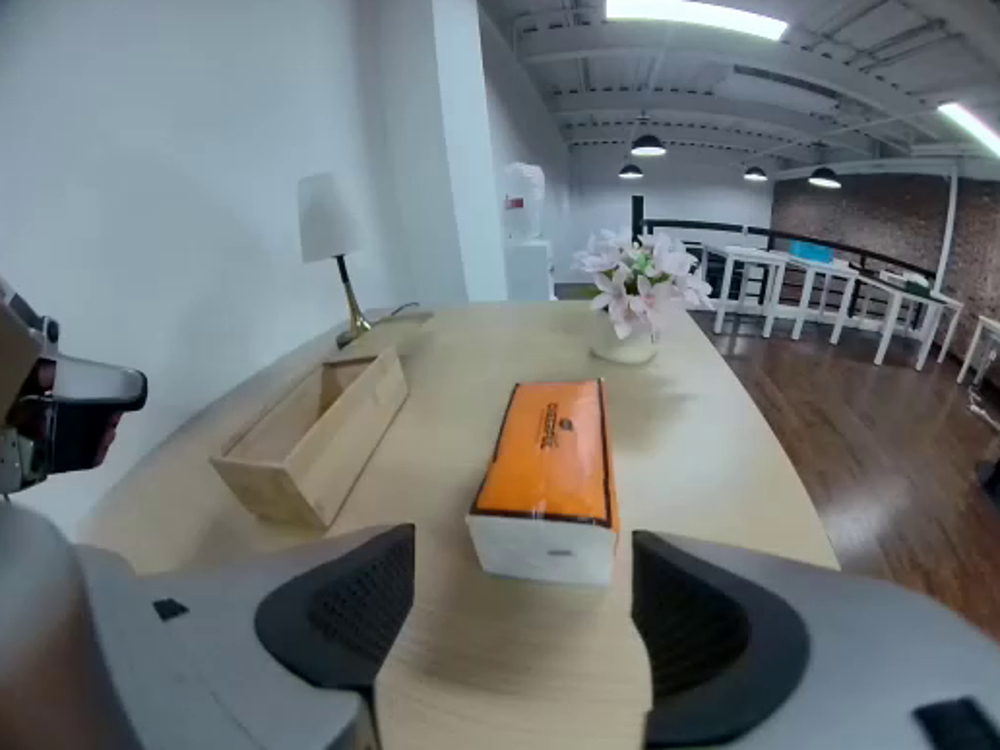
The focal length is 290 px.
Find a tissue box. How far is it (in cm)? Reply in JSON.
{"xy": [547, 477], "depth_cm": 17.3}
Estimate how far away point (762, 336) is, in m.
2.211
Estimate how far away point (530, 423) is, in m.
0.220
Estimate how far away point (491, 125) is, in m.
1.779
